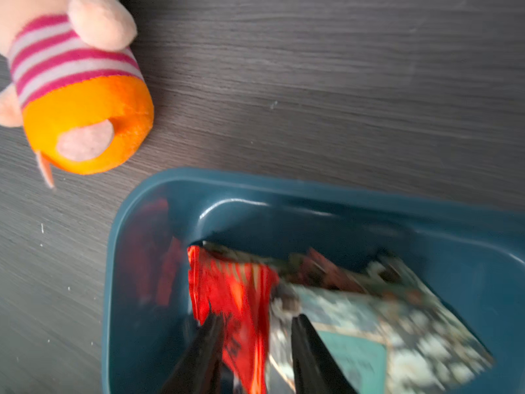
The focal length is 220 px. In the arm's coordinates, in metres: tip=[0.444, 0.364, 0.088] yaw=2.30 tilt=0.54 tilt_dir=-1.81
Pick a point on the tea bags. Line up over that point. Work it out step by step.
Tea bags: pixel (366, 306)
Going straight down, the gripper lands at: (279, 299)
Offset right in the picture ≈ 0.042 m
Offset up in the picture ≈ 0.002 m
Picture right, in the arm's axes = (cos(yaw), sin(yaw)) = (cos(2.30), sin(2.30)) = (-0.666, 0.746)
Picture up, in the arm's axes = (-sin(yaw), cos(yaw)) = (-0.746, -0.666)
Move = offset right × picture right + offset up × picture up = 0.042 × (-0.666, 0.746) + 0.002 × (-0.746, -0.666) = (-0.029, 0.030) m
Target = tip + move = (0.444, 0.364) + (-0.029, 0.030) = (0.415, 0.394) m
Length of the move = √((-0.029)² + 0.030²) = 0.042 m
Lined up already (within 0.02 m)? 0.042 ≥ 0.02, so no
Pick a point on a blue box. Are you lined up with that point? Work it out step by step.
Blue box: pixel (196, 177)
Going straight down, the gripper lands at: (279, 299)
Offset right in the picture ≈ -0.033 m
Offset up in the picture ≈ 0.059 m
Picture right, in the arm's axes = (cos(yaw), sin(yaw)) = (cos(2.30), sin(2.30)) = (-0.666, 0.746)
Picture up, in the arm's axes = (-sin(yaw), cos(yaw)) = (-0.746, -0.666)
Move = offset right × picture right + offset up × picture up = -0.033 × (-0.666, 0.746) + 0.059 × (-0.746, -0.666) = (-0.022, -0.064) m
Target = tip + move = (0.444, 0.364) + (-0.022, -0.064) = (0.422, 0.300) m
Length of the move = √((-0.022)² + (-0.064)²) = 0.068 m
Lined up (within 0.02 m)? 0.068 ≥ 0.02, so no
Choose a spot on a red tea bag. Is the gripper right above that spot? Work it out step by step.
Red tea bag: pixel (230, 290)
Going straight down, the gripper lands at: (279, 299)
Offset right in the picture ≈ -0.030 m
Offset up in the picture ≈ 0.000 m
Picture right, in the arm's axes = (cos(yaw), sin(yaw)) = (cos(2.30), sin(2.30)) = (-0.666, 0.746)
Picture up, in the arm's axes = (-sin(yaw), cos(yaw)) = (-0.746, -0.666)
Move = offset right × picture right + offset up × picture up = -0.030 × (-0.666, 0.746) + 0.000 × (-0.746, -0.666) = (0.020, -0.022) m
Target = tip + move = (0.444, 0.364) + (0.020, -0.022) = (0.464, 0.342) m
Length of the move = √(0.020² + (-0.022)²) = 0.030 m
Lined up (within 0.02 m)? 0.030 ≥ 0.02, so no
